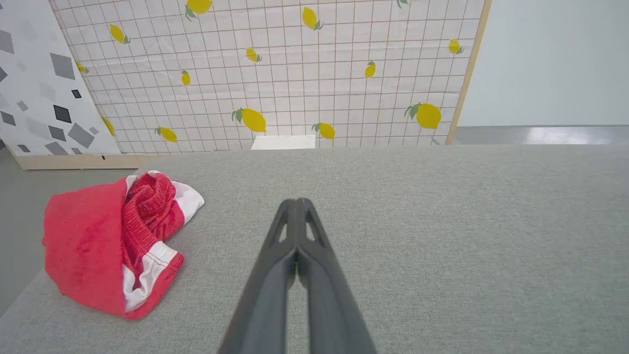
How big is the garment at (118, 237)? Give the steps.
Actual size ≈ 13.6 cm
Opposite edges: (45, 212), (183, 260)
Apparent size = √((183 - 45)² + (260 - 212)²) = 146 px
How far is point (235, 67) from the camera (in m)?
0.83
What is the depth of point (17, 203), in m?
1.02
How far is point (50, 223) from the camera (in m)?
0.23
